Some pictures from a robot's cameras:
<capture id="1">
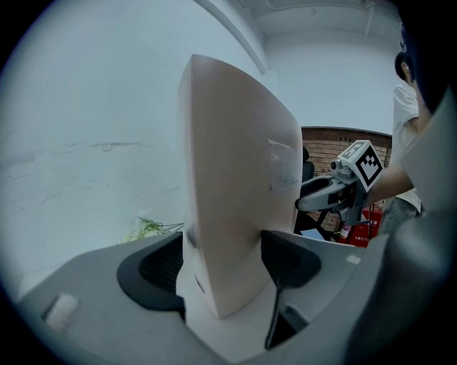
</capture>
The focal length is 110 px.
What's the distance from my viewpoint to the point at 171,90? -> Close to 11.4 inches.
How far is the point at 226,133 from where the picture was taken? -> The point at 226,133 sits about 2.7 inches away.
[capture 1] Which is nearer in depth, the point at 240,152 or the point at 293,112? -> Should be the point at 240,152.
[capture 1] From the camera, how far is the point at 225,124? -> Roughly 2.6 inches from the viewpoint.
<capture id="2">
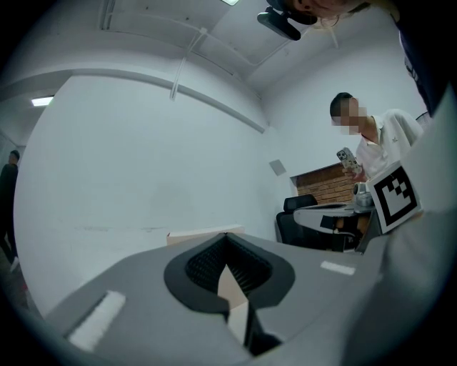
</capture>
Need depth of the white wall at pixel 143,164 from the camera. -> It's about 20.3 inches away.
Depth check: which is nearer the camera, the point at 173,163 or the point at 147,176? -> The point at 147,176 is closest.
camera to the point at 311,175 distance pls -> I'd say 49.5 inches.
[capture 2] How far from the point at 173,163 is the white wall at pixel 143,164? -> 7.0 inches
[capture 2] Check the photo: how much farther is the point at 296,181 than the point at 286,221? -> The point at 296,181 is 14.4 inches farther back.
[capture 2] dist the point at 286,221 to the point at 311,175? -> Around 29.8 inches, point to point.
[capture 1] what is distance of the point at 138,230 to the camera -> Looks like 7.7 inches.
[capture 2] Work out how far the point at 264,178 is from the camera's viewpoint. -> 48.6 inches or so.
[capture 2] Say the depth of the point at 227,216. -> The depth is 30.6 inches.
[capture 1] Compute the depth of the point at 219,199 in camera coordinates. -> The point at 219,199 sits about 2.8 inches away.
